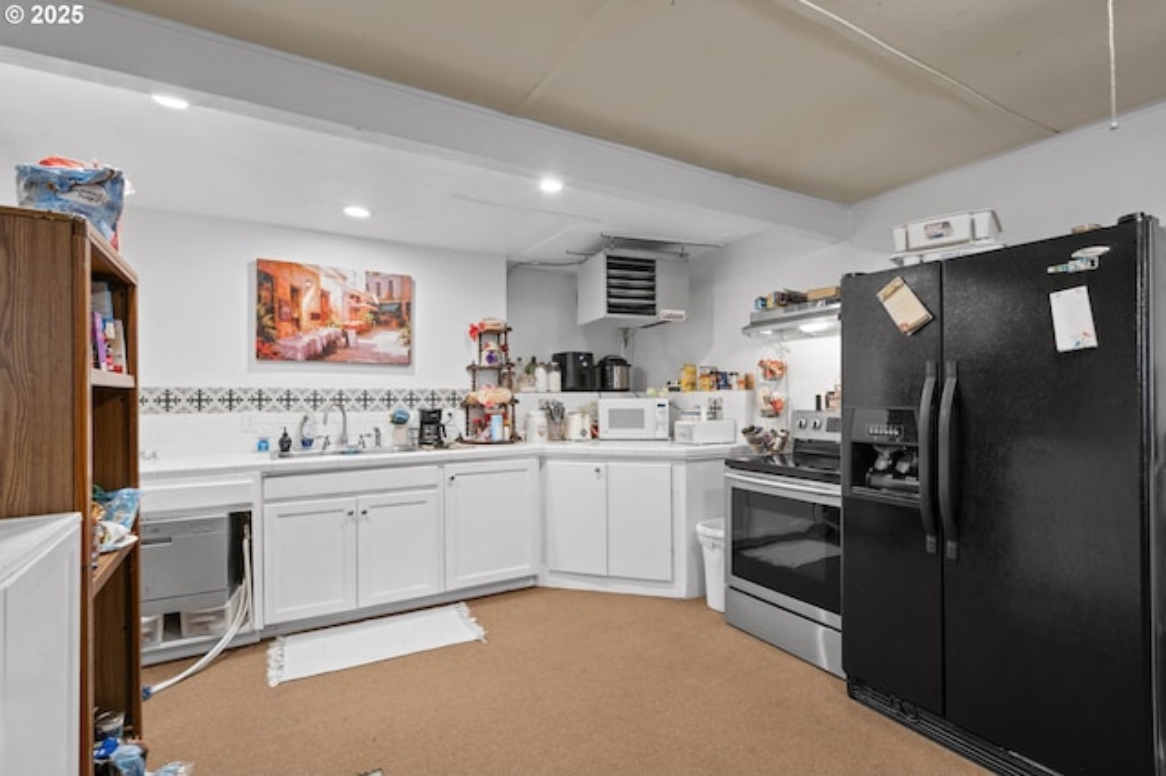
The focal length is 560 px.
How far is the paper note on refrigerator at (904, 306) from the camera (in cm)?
213.3
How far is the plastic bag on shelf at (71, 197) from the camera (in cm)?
121.4
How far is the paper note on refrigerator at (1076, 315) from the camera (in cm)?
168.8
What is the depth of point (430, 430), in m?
3.826
